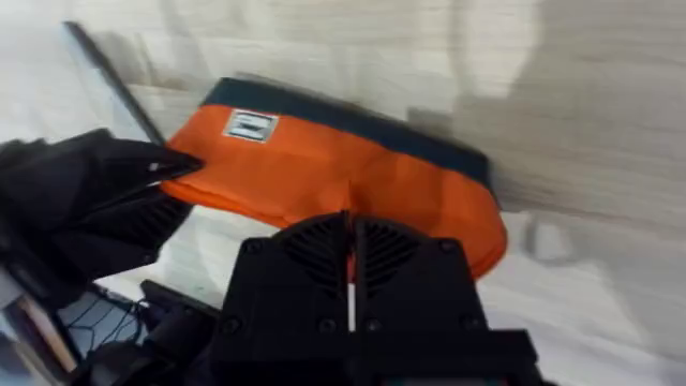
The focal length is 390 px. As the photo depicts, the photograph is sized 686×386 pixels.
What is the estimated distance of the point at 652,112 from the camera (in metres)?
0.197

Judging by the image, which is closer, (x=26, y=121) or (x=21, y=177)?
(x=21, y=177)

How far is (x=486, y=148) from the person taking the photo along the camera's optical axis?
243 millimetres

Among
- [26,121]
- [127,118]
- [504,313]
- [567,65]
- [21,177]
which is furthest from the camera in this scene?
[26,121]

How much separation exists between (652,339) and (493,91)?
0.192 m

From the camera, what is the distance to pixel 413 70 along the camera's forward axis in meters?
0.241

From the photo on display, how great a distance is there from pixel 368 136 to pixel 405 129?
0.027 meters

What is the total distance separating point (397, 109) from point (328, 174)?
6.9 cm

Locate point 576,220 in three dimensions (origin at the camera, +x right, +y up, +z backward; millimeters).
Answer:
(139, -20, -239)

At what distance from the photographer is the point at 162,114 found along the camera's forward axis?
367mm

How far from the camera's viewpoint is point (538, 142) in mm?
228

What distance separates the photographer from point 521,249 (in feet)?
0.871

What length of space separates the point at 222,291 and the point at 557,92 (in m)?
0.413

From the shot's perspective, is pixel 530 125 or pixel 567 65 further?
pixel 530 125

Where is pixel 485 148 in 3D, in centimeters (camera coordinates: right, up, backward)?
(8.5, 2.4, -24.4)

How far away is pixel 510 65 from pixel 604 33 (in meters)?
0.044

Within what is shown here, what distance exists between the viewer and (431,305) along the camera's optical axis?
124mm

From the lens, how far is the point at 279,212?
21.6 centimetres

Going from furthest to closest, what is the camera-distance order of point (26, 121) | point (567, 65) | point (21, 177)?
point (26, 121), point (21, 177), point (567, 65)

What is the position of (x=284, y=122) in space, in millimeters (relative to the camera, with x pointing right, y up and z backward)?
(-41, 42, -257)

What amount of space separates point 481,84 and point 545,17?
1.76 inches

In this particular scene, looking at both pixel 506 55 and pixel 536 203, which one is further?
pixel 536 203

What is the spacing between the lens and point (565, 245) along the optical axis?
25.0 cm
